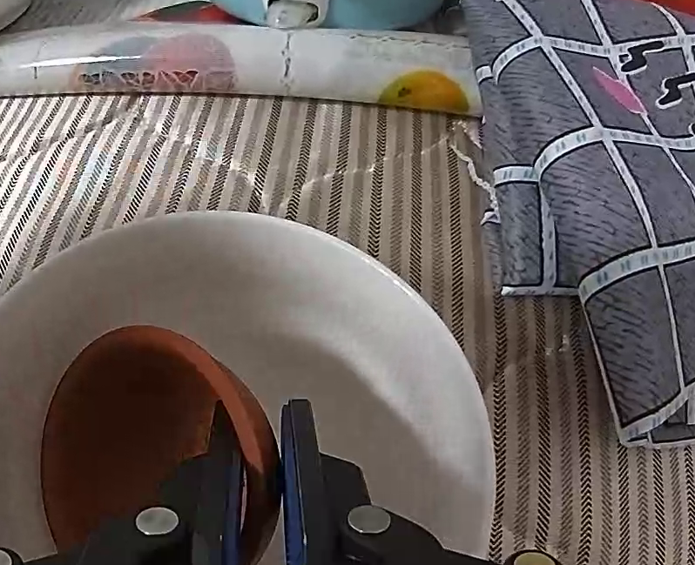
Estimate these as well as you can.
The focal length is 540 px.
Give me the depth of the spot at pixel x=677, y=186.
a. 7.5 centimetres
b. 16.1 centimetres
b. 16.1 centimetres

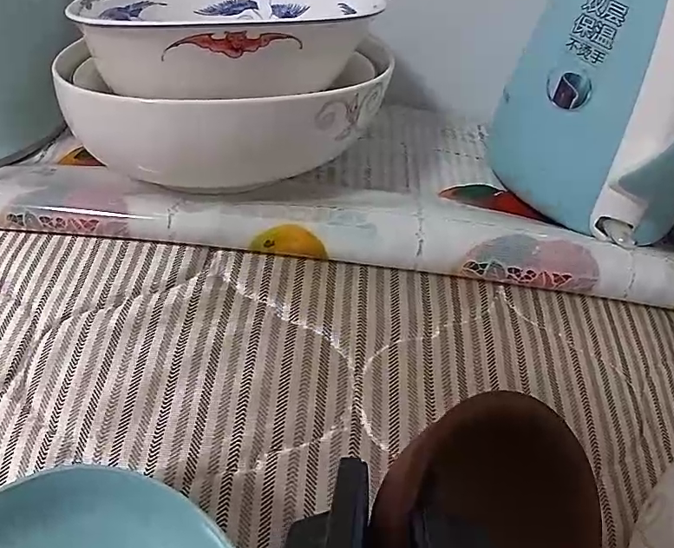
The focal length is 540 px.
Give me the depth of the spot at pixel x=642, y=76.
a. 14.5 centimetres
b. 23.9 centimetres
b. 23.9 centimetres

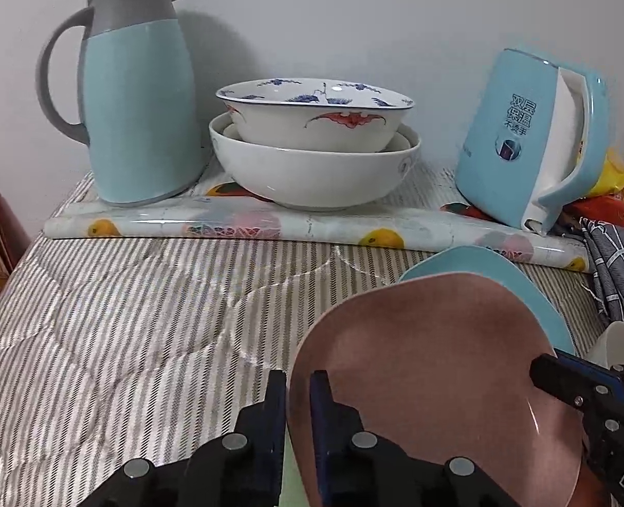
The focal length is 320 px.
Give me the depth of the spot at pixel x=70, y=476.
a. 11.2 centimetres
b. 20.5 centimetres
a. 11.2 centimetres

